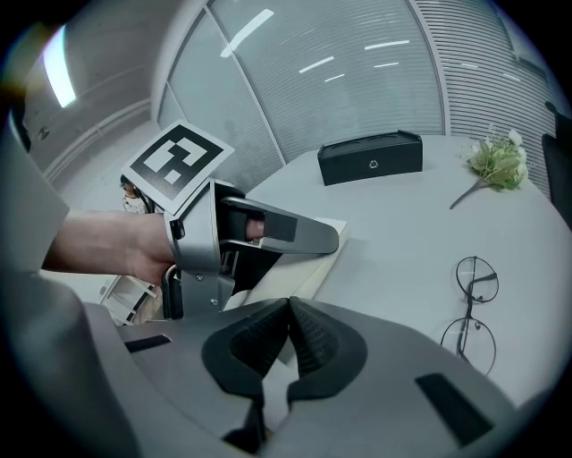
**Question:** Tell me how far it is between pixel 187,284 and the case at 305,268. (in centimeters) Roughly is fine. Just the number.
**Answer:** 11

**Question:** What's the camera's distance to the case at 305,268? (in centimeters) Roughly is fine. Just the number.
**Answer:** 13

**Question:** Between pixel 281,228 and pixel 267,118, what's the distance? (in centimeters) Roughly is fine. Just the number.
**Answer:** 112

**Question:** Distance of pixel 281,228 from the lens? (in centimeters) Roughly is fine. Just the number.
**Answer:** 11

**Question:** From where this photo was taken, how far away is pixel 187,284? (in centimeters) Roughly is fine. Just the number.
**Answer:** 10

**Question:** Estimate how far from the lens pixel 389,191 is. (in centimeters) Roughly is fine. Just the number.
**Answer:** 22

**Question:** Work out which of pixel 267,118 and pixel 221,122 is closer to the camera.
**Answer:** pixel 267,118

